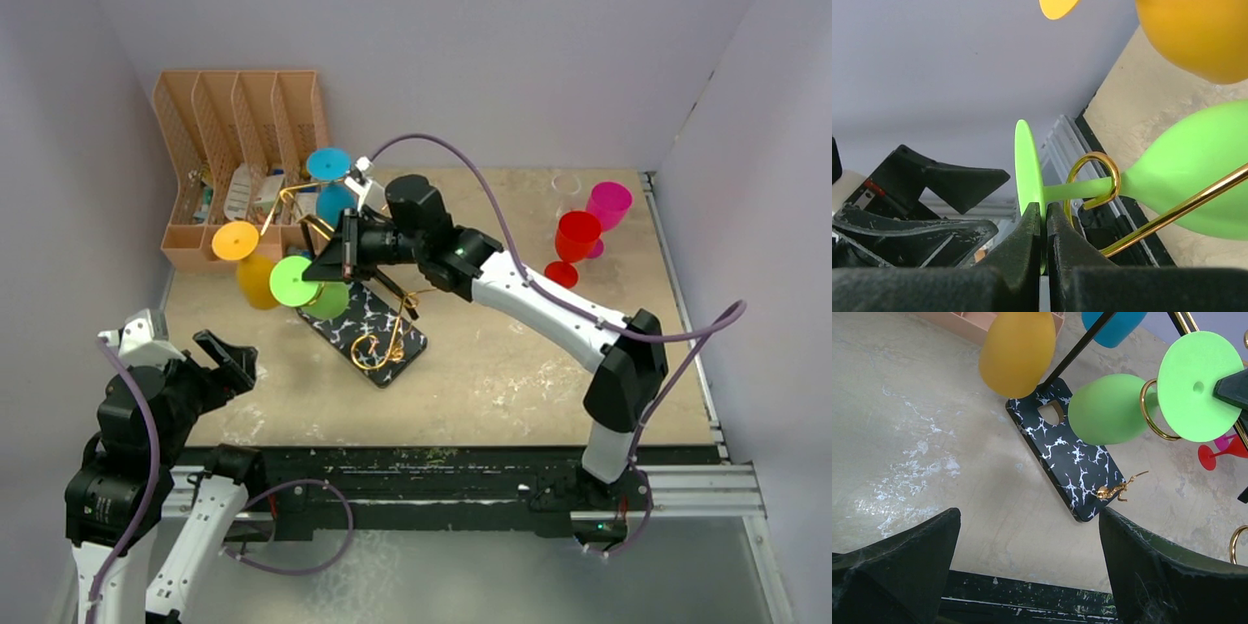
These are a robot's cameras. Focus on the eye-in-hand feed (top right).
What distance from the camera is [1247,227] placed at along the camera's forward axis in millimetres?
152

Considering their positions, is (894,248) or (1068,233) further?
(894,248)

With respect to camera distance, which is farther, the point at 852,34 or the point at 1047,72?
the point at 1047,72

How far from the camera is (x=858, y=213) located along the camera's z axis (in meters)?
0.253

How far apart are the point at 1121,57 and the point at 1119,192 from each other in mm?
453

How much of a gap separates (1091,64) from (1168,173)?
19.41 inches

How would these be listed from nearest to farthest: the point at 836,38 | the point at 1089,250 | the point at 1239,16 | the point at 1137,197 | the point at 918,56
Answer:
the point at 1089,250
the point at 1137,197
the point at 1239,16
the point at 836,38
the point at 918,56

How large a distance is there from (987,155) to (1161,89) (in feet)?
1.259

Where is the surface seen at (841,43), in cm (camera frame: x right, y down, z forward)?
(-27.2, -15.5, 45.7)

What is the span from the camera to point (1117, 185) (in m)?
0.163

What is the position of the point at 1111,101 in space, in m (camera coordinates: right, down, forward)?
(0.126, -0.095, 0.578)

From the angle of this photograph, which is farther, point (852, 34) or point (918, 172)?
point (852, 34)

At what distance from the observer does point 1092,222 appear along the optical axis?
0.562m

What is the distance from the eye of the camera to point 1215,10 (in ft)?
0.686

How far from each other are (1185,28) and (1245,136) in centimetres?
10.4

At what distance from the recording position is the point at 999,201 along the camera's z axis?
2.676 feet

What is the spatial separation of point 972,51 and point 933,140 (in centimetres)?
19.7

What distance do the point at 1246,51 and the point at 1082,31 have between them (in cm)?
36.9

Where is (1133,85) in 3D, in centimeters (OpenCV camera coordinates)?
(15.3, -11.5, 53.5)

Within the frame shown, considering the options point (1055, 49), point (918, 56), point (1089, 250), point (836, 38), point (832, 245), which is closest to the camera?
point (1089, 250)

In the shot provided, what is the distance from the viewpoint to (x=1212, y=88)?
0.416 m

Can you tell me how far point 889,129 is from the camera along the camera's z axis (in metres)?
0.584

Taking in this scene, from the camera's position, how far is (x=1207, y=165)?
0.150 m
